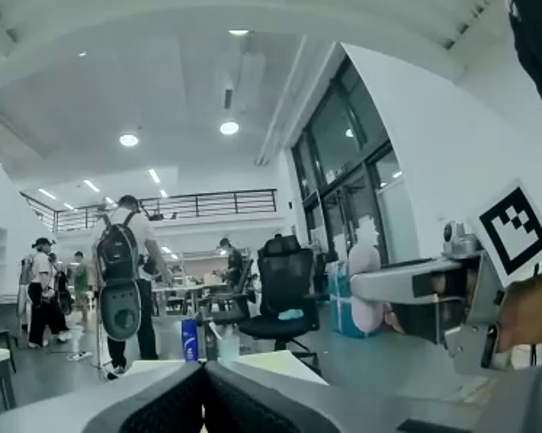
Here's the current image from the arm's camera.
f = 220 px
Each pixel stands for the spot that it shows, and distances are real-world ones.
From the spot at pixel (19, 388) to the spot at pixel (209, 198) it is 602.7 centimeters.
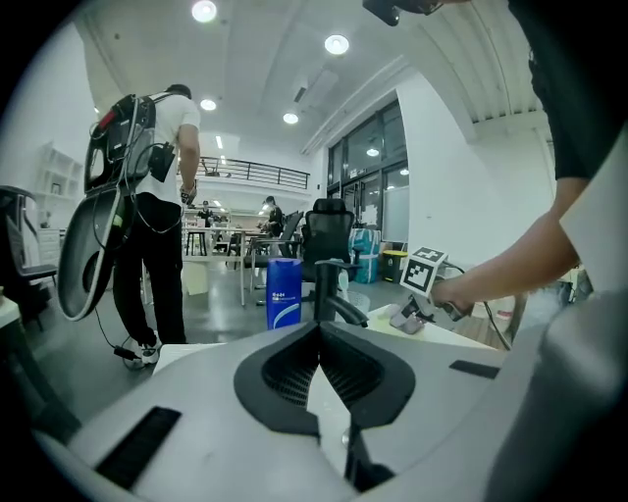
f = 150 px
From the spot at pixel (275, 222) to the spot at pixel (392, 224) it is 251.8 centimeters.
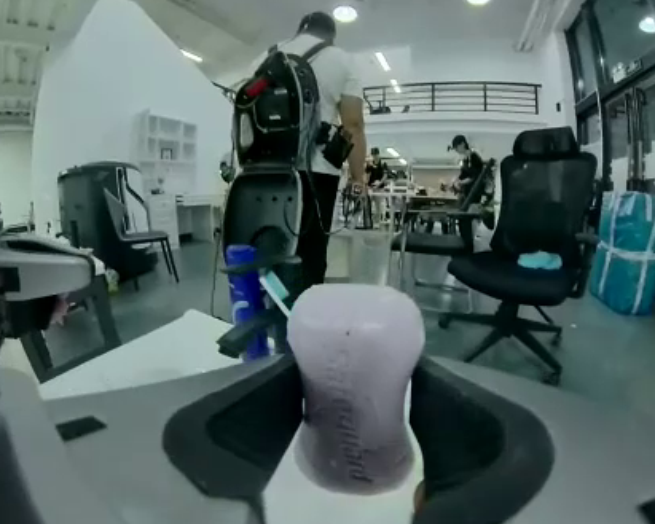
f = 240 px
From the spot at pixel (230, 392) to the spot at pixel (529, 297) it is 91.6 centimeters.
